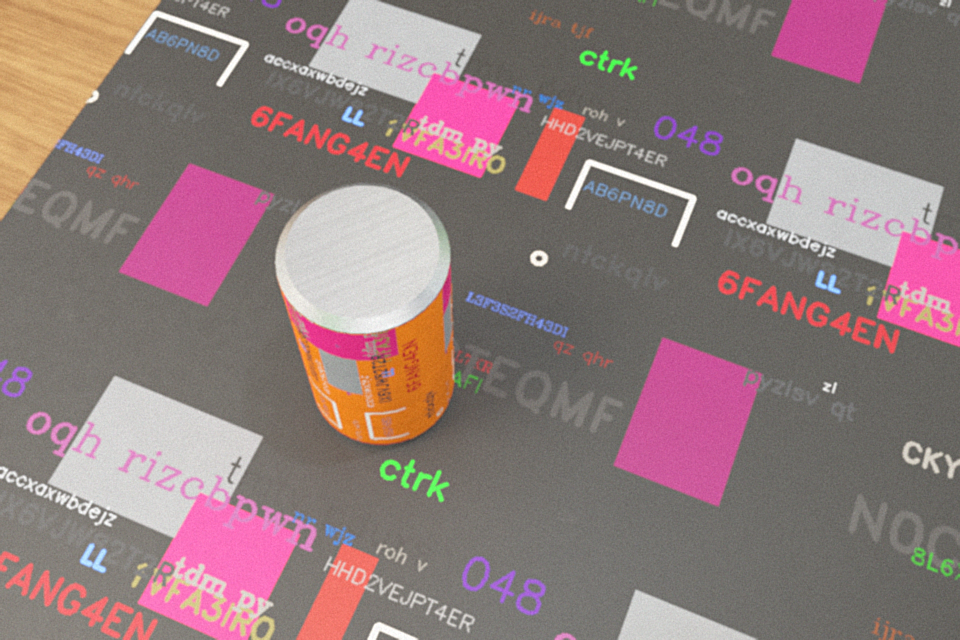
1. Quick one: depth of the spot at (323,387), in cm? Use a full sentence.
The camera's distance to the spot at (323,387) comes out to 47 cm.
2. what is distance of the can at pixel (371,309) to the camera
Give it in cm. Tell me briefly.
The depth of the can at pixel (371,309) is 41 cm.
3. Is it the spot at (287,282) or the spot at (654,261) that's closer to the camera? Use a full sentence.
Of the spot at (287,282) and the spot at (654,261), nearest the camera position is the spot at (287,282).
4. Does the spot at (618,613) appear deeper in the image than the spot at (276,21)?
no
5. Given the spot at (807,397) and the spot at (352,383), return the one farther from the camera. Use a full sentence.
Comparing the spot at (352,383) and the spot at (807,397), the more distant object is the spot at (807,397).
